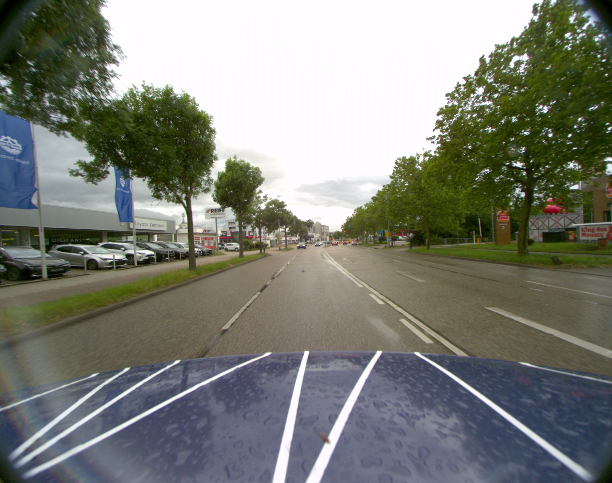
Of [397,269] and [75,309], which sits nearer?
[75,309]

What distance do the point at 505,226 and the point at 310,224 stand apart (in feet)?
178

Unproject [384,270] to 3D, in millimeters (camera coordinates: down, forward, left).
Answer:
(1429, 11687, -4231)

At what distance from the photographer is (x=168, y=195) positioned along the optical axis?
1131 centimetres

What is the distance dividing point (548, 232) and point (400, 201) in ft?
45.1

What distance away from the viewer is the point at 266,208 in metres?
24.4

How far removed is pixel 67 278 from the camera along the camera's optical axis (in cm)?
1086

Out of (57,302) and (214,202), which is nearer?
(57,302)

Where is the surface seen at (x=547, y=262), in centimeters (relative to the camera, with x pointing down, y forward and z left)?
(94, 1072, -1197)

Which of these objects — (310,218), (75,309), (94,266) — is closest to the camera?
(75,309)

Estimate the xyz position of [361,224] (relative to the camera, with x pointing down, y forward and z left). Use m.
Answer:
(-4.92, 55.73, -14.16)

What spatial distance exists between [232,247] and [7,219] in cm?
2859

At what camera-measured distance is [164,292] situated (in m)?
7.33

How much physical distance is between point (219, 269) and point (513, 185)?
18.8 metres

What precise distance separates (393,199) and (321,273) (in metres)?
17.0

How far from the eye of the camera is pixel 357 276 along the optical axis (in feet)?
33.2

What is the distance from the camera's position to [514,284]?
7.45 meters

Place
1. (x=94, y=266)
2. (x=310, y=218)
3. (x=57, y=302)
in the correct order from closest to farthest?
(x=57, y=302)
(x=94, y=266)
(x=310, y=218)

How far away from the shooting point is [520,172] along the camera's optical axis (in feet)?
47.8

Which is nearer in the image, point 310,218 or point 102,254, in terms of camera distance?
point 102,254

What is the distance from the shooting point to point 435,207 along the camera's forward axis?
74.3ft

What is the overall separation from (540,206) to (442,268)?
418 inches

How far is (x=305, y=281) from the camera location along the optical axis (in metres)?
9.00
